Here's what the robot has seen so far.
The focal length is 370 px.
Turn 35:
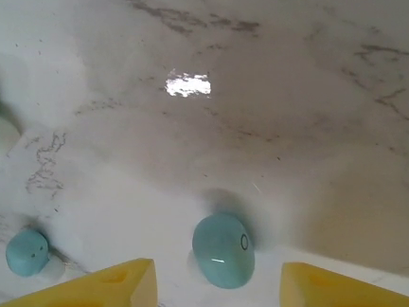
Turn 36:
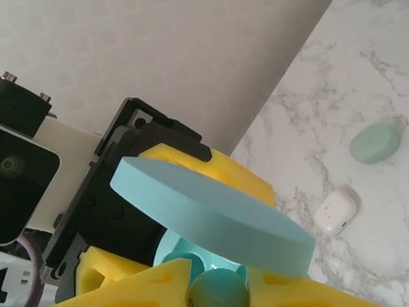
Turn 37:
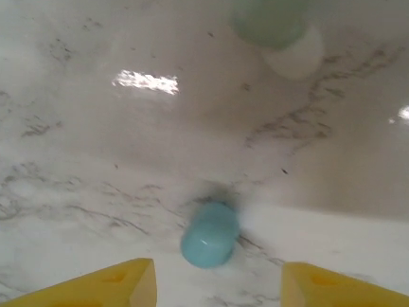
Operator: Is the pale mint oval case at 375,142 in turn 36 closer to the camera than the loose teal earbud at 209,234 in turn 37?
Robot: no
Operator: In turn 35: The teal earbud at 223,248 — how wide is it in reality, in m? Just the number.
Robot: 0.015
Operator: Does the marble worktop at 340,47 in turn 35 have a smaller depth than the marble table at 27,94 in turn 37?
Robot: yes
